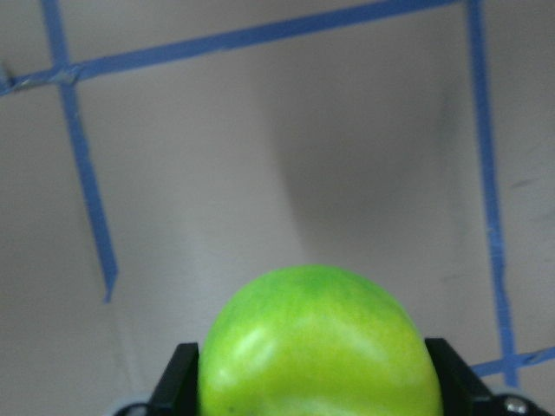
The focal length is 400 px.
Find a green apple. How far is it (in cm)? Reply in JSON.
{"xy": [310, 341], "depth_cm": 13.1}
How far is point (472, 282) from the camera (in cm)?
26.3
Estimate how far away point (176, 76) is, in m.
0.237
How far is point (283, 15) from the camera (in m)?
0.234
